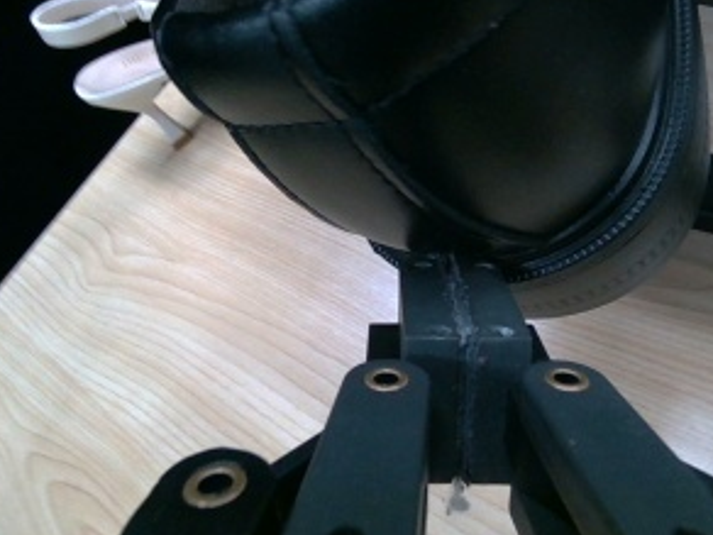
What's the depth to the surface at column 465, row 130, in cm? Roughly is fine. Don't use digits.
eight centimetres
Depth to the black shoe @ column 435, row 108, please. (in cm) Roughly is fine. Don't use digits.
seven centimetres
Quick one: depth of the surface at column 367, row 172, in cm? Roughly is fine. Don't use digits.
eight centimetres
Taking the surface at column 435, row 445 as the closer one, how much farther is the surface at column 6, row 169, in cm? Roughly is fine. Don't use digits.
forty centimetres
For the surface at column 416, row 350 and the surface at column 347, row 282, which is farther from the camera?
the surface at column 347, row 282
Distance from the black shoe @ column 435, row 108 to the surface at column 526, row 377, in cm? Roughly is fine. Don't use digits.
four centimetres
